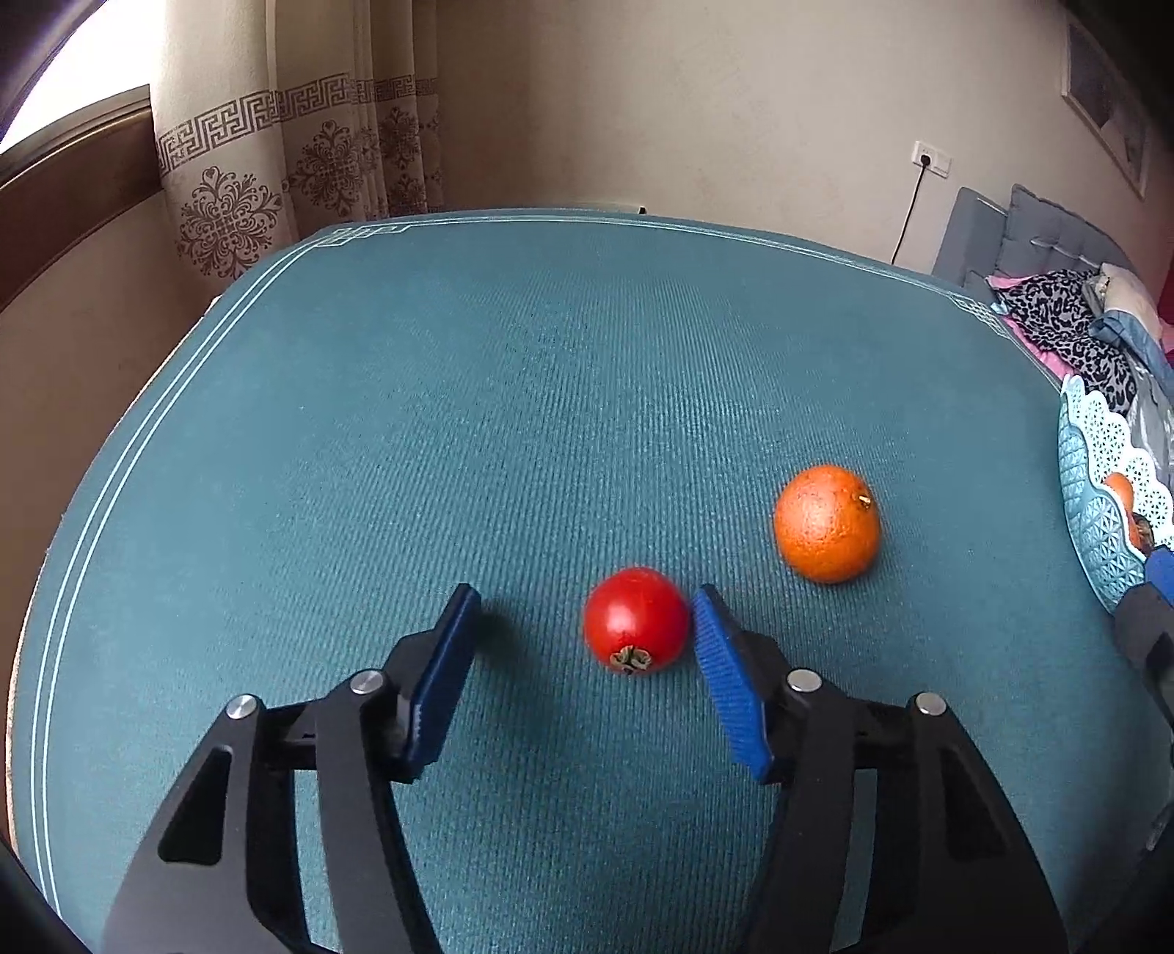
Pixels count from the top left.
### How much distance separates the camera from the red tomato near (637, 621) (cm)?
It's 10.9 centimetres away.

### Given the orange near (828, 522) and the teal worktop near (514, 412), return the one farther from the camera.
The teal worktop is further.

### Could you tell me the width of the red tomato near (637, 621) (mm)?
I'd put it at 28 millimetres.

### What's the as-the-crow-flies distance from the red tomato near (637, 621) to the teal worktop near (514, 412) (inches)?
It comes to 4.1 inches.

